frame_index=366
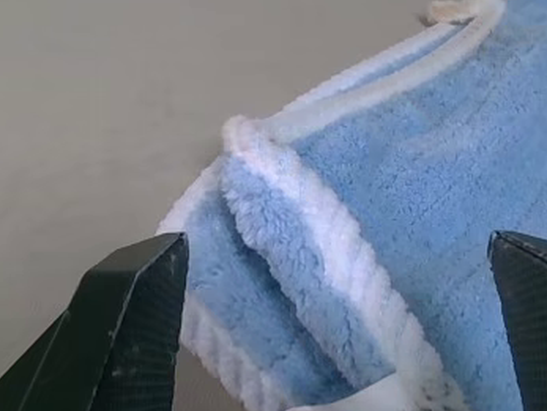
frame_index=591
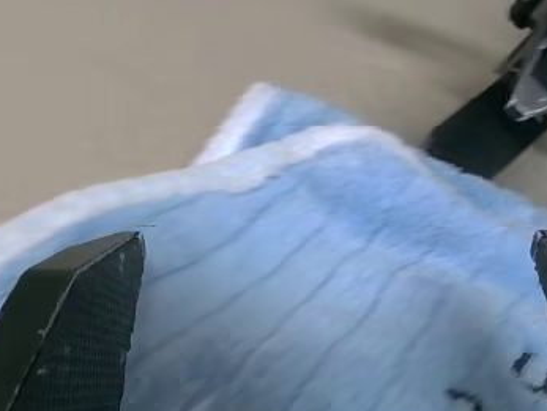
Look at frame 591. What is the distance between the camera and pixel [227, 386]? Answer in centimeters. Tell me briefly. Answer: Roughly 10.6 cm.
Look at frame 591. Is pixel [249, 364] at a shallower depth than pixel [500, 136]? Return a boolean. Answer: True
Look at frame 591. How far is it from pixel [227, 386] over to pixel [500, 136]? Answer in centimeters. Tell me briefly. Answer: About 16.5 cm apart.
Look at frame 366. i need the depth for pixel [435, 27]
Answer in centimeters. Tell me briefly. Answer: Approximately 21.2 cm.
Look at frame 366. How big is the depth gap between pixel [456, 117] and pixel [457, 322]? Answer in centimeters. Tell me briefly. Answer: Depth difference is 4.6 cm.
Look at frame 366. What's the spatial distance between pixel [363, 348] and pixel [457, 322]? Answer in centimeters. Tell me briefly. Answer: Roughly 3.0 cm in a straight line.
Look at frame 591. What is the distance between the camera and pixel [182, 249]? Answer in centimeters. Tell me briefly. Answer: 12.3 cm, roughly.
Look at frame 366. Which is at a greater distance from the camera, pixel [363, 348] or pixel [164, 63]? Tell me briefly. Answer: pixel [164, 63]
